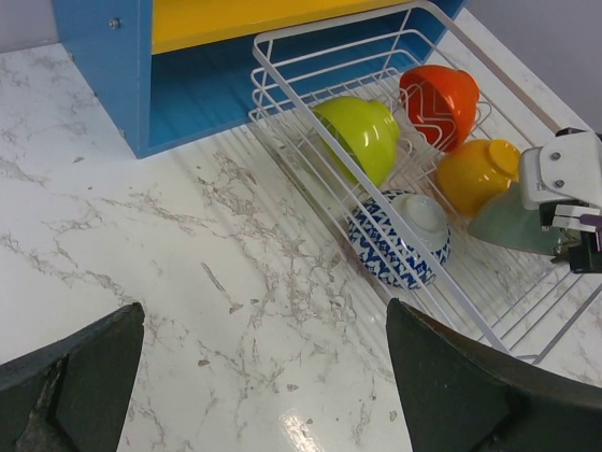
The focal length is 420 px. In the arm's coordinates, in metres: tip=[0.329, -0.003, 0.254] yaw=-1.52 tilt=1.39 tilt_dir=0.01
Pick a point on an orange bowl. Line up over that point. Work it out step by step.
Orange bowl: pixel (440, 96)
Where the gripper would land: (203, 417)
Gap right in the image ≈ 0.228 m
Gap up in the image ≈ 0.328 m
Image right, in the arm's axes = (cos(yaw), sin(yaw)) = (cos(-1.52), sin(-1.52)) = (0.051, -0.999)
Image up, in the arm's axes = (-sin(yaw), cos(yaw)) = (0.999, 0.051)
Move = gap right · image right + gap up · image up = 0.228 · (0.051, -0.999) + 0.328 · (0.999, 0.051) = (0.339, -0.211) m
New position = tip + move = (0.329, -0.003) + (0.339, -0.211) = (0.668, -0.214) m
Distance to move = √(0.339² + (-0.211)²) = 0.399 m
Already lined up (within 0.02 m)? 0.399 ≥ 0.02, so no
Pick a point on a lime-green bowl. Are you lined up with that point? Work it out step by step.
Lime-green bowl: pixel (361, 124)
Where the gripper would land: (203, 417)
Gap right in the image ≈ 0.124 m
Gap up in the image ≈ 0.258 m
Image right, in the arm's axes = (cos(yaw), sin(yaw)) = (cos(-1.52), sin(-1.52)) = (0.051, -0.999)
Image up, in the arm's axes = (-sin(yaw), cos(yaw)) = (0.999, 0.051)
Move = gap right · image right + gap up · image up = 0.124 · (0.051, -0.999) + 0.258 · (0.999, 0.051) = (0.264, -0.111) m
New position = tip + move = (0.329, -0.003) + (0.264, -0.111) = (0.593, -0.114) m
Distance to move = √(0.264² + (-0.111)²) = 0.286 m
Lined up (within 0.02 m)? 0.286 ≥ 0.02, so no
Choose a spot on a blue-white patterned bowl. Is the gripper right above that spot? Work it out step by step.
Blue-white patterned bowl: pixel (426, 217)
Where the gripper would land: (203, 417)
Gap right in the image ≈ 0.203 m
Gap up in the image ≈ 0.186 m
Image right, in the arm's axes = (cos(yaw), sin(yaw)) = (cos(-1.52), sin(-1.52)) = (0.051, -0.999)
Image up, in the arm's axes = (-sin(yaw), cos(yaw)) = (0.999, 0.051)
Move = gap right · image right + gap up · image up = 0.203 · (0.051, -0.999) + 0.186 · (0.999, 0.051) = (0.196, -0.193) m
New position = tip + move = (0.329, -0.003) + (0.196, -0.193) = (0.525, -0.196) m
Distance to move = √(0.196² + (-0.193)²) = 0.275 m
Lined up (within 0.02 m)? 0.275 ≥ 0.02, so no
